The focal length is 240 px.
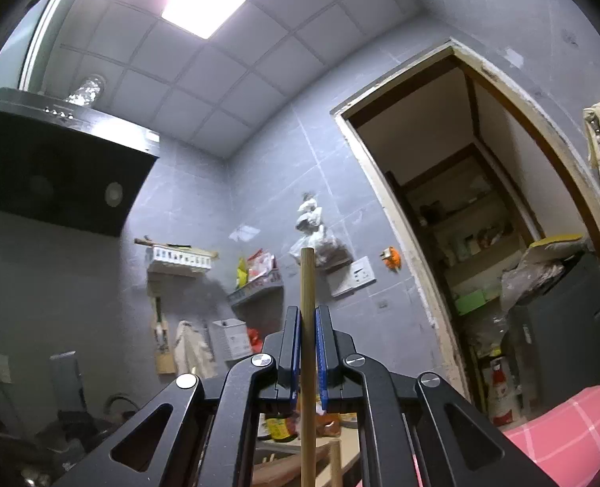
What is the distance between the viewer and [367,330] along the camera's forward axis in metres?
0.749

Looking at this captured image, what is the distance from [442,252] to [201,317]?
5.869 feet

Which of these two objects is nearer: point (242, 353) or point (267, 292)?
point (242, 353)

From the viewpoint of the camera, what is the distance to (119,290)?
680 mm

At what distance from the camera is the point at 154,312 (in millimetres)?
752

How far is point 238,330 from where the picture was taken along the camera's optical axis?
0.924 metres

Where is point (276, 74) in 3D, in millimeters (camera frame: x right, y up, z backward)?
(-130, 918, -1087)

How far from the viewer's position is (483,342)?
1.353 m

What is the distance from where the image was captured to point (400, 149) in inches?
67.91

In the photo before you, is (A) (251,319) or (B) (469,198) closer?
(A) (251,319)

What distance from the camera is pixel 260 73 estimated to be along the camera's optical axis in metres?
1.057

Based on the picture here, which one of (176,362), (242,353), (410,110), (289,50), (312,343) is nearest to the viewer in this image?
(312,343)

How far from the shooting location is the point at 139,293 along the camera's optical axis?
2.428 feet

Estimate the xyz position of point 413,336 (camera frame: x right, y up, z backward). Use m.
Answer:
(0.349, -0.286, -0.652)

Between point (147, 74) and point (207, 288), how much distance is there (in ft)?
3.701

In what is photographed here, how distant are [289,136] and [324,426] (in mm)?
1273

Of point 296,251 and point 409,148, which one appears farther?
point 409,148

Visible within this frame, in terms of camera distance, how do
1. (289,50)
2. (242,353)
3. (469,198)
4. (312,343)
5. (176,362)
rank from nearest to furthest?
(312,343), (176,362), (242,353), (289,50), (469,198)

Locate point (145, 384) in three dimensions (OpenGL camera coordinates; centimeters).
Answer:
(-51.6, -46.3, -58.5)

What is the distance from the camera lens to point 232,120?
1292 millimetres

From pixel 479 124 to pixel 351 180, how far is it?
4.523ft

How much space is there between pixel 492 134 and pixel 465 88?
14.87 inches

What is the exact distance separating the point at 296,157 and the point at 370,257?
2.014ft
